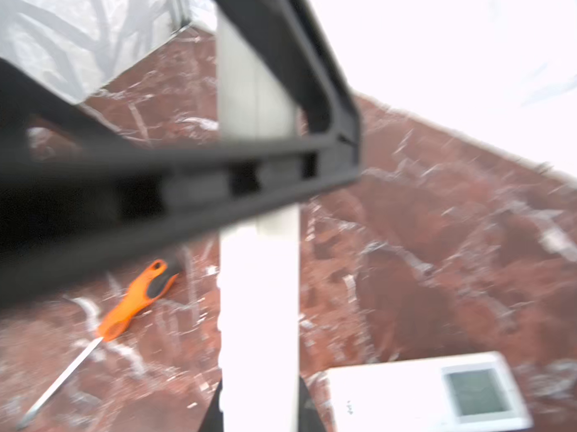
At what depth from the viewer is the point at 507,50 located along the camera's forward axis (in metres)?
0.392

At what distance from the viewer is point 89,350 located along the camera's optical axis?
25.8 cm

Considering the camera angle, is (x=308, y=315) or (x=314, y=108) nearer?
(x=314, y=108)

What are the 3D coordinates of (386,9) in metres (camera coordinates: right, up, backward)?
(0.136, 0.275, -0.428)

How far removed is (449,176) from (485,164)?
2.24 inches

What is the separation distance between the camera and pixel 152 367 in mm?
256

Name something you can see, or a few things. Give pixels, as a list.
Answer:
- remote control (258, 304)

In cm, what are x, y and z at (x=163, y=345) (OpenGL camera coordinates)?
(-12.8, -12.3, -26.8)

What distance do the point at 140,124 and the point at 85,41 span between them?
0.220 m

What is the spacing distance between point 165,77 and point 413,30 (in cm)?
39.7

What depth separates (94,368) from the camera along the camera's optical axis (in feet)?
0.823

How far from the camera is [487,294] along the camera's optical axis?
321mm

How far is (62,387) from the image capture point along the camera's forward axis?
24.0 cm

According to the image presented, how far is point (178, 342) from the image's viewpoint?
10.61 inches

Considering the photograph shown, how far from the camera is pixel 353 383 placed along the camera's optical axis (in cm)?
25.0

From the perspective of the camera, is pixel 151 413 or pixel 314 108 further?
pixel 151 413

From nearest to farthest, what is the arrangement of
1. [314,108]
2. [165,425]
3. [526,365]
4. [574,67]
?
[314,108] → [165,425] → [526,365] → [574,67]

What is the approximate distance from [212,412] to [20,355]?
31.9 cm
